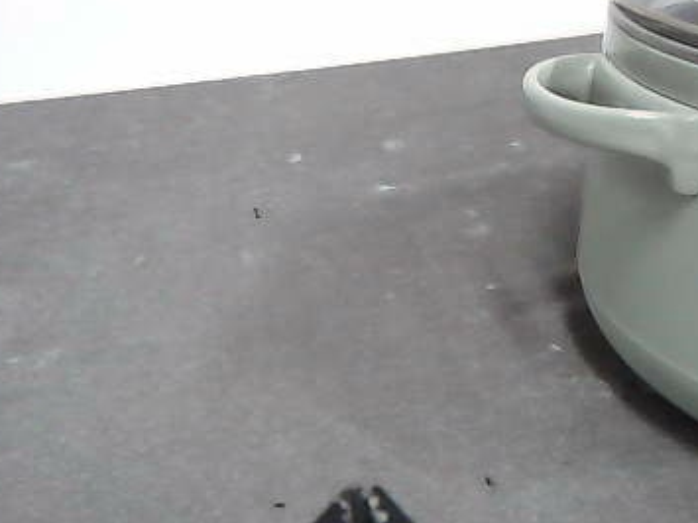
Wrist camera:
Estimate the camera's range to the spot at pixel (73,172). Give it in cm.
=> About 62cm.
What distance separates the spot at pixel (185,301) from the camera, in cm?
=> Looks like 45cm.
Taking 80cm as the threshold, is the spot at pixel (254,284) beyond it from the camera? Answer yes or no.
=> no
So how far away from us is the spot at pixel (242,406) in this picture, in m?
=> 0.36m or so.
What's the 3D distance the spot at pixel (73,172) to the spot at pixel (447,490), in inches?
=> About 16in.
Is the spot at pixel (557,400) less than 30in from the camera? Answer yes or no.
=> yes
